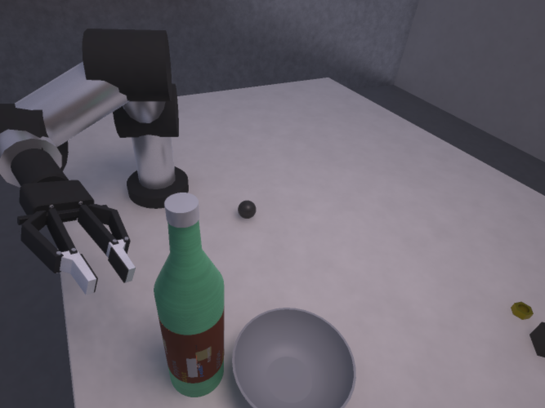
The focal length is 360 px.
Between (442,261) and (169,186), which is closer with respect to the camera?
(442,261)

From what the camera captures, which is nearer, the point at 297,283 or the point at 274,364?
the point at 274,364

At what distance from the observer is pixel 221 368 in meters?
0.472

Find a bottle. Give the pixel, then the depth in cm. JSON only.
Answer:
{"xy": [190, 303], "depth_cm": 35.2}

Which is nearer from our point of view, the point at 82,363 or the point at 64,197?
the point at 64,197

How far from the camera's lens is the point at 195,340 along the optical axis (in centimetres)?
38.5

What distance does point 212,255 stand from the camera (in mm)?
675

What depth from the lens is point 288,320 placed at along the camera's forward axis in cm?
53.3

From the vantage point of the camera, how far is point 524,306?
63.3 cm

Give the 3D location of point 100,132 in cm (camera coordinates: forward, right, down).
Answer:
(101.8, -50.4, -20.9)

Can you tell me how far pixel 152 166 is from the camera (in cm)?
73.0

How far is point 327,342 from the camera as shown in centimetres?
51.6

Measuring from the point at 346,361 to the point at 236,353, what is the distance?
0.490ft

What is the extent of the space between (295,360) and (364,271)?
0.235 m

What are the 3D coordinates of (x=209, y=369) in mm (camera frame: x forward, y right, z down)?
(436, -78, 206)

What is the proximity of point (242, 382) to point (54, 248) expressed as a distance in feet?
0.925

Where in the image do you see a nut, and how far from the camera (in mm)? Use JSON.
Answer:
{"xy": [521, 310], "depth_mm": 638}

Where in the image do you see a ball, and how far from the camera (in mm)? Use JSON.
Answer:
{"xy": [247, 209], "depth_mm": 742}

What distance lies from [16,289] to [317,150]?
59.05 inches

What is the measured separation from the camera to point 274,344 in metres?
0.527
